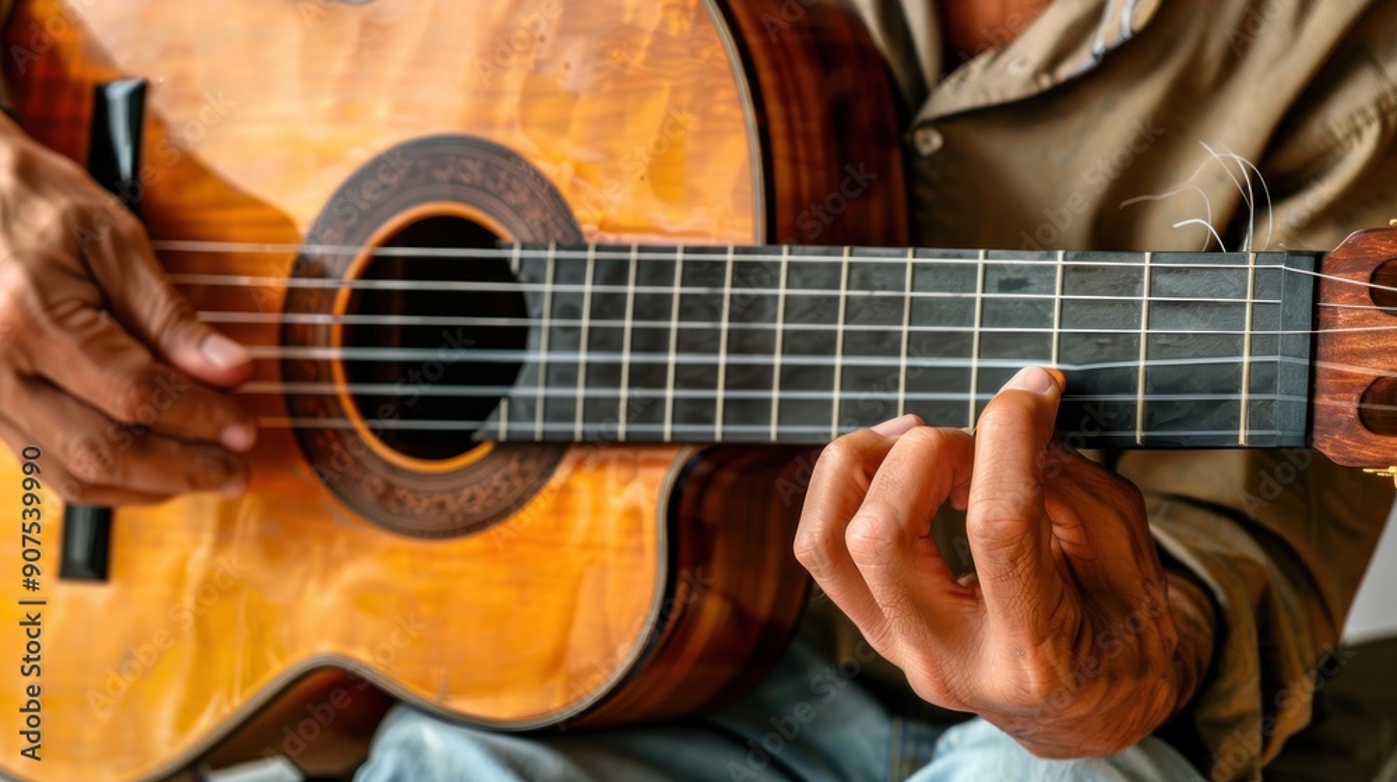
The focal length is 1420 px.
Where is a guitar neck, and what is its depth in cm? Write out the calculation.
Location: (912, 344)
Endpoints: (486, 358), (1311, 330)
Span in pixels = √((1311 − 486)² + (358 − 330)²) = 825 px
Physical span ≈ 32.2 cm
Depth = focal length × physical span ÷ span in pixels = 1420 × 32.2 ÷ 825 = 55.4 cm
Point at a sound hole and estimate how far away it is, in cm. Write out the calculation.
Location: (432, 340)
Endpoints: (412, 457), (454, 217)
Span in pixels = √((454 − 412)² + (457 − 217)²) = 244 px
Physical span ≈ 11.2 cm
Depth = focal length × physical span ÷ span in pixels = 1420 × 11.2 ÷ 244 = 65.2 cm
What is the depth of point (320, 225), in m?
0.655
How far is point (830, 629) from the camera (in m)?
0.708
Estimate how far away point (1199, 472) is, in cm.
64.2
